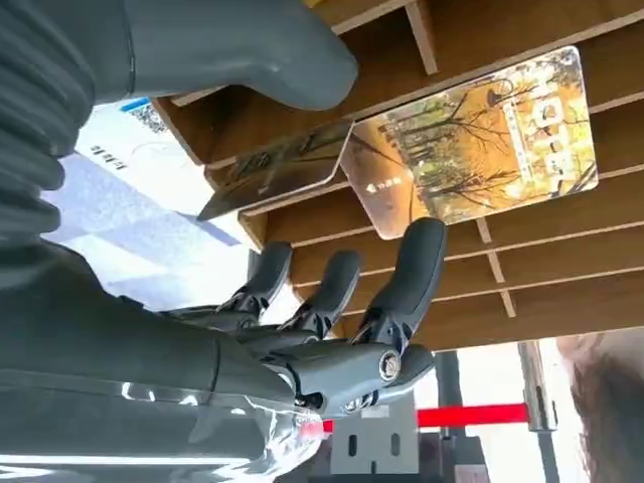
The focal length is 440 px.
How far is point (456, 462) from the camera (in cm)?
101.3
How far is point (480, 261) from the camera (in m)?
0.23
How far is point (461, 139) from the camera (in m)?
0.16
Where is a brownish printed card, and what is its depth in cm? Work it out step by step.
Location: (478, 151)
Endpoints: (349, 178), (588, 115)
Size in the image = sqrt((588 - 349)^2 + (178 - 115)^2) = 247 px
Physical size: about 8.8 cm
Distance from the camera = focal length * physical size / size in the image = 440 * 8.8 / 247 = 15.7 cm
